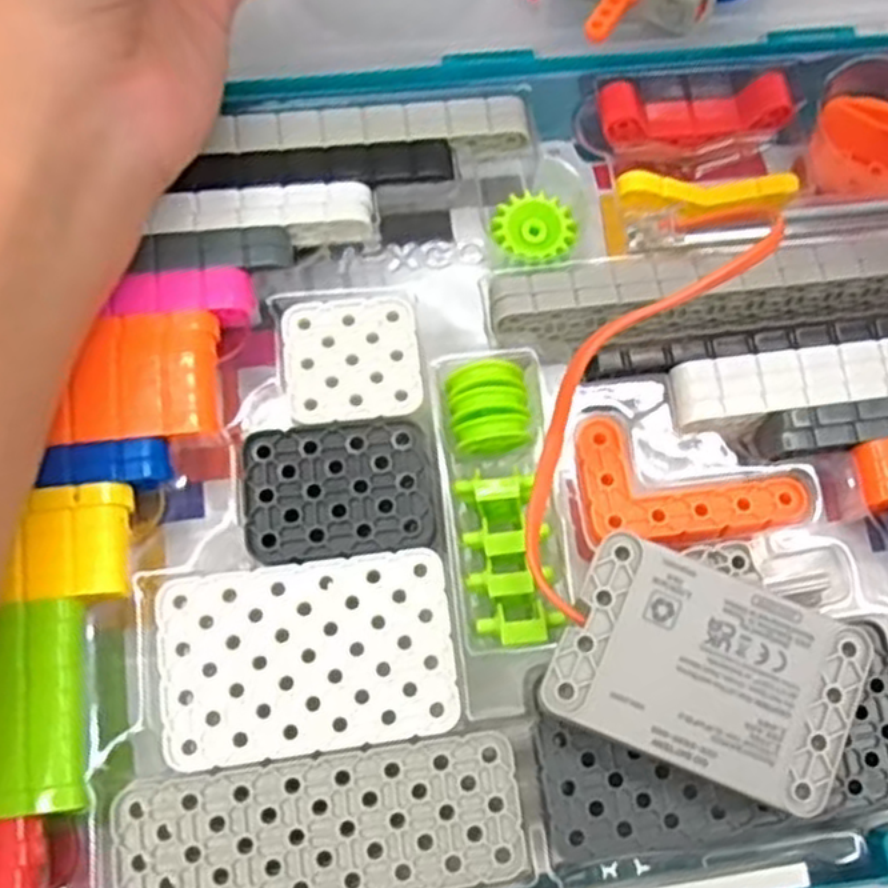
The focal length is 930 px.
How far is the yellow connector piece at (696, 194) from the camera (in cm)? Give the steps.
Edge pixels: (614, 190), (798, 193)
Physical size ~ 5.9 cm
Size in the image = sqrt((798 - 614)**2 + (193 - 190)**2) = 184 px
Distance = focal length * physical size / size in the image = 930 * 5.9 / 184 = 29.8 cm
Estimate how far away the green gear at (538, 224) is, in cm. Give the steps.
Edge pixels: (488, 229), (577, 229)
Physical size ~ 2.8 cm
Size in the image = 577 - 488 = 89 px
Distance = focal length * physical size / size in the image = 930 * 2.8 / 89 = 29.3 cm
